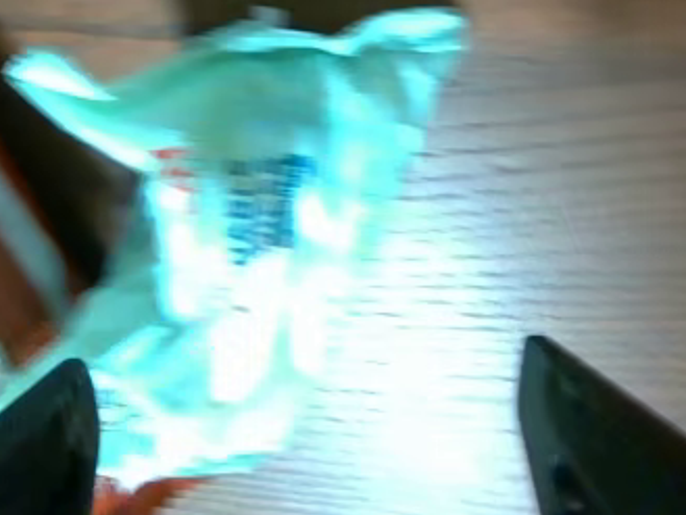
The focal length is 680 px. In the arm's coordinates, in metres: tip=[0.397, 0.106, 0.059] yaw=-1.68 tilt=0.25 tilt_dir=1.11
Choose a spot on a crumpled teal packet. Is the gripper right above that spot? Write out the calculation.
Crumpled teal packet: pixel (255, 234)
Spot straight below the gripper: (333, 277)
Error right in the picture ~ -0.013 m
Error up in the picture ~ 0.010 m
Picture right, in the arm's axes = (cos(yaw), sin(yaw)) = (cos(-1.68), sin(-1.68)) = (-0.109, -0.994)
Picture up, in the arm's axes = (-sin(yaw), cos(yaw)) = (0.994, -0.109)
Move = error right * picture right + error up * picture up = -0.013 * (-0.109, -0.994) + 0.010 * (0.994, -0.109) = (0.011, 0.012) m
New position = tip + move = (0.397, 0.106) + (0.011, 0.012) = (0.408, 0.118) m
Length of the move = sqrt(0.011**2 + 0.012**2) = 0.016 m
Lined up (within 0.02 m)? 0.016 < 0.02, so yes
